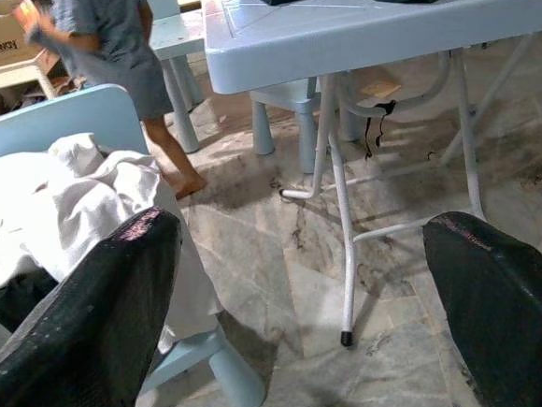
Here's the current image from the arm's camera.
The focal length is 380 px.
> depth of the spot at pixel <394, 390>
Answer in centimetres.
~79 cm
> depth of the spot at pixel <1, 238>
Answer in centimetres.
~38 cm
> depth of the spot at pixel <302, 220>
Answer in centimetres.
~120 cm
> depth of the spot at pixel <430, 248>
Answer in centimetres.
~10 cm
